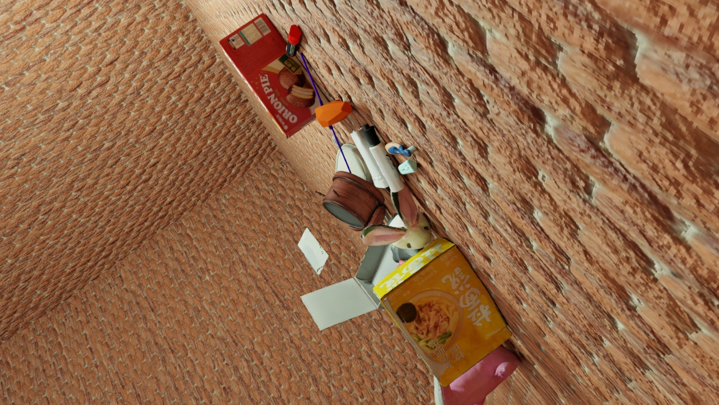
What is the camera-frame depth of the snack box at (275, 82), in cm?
107.1
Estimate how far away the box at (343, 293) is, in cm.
135.7
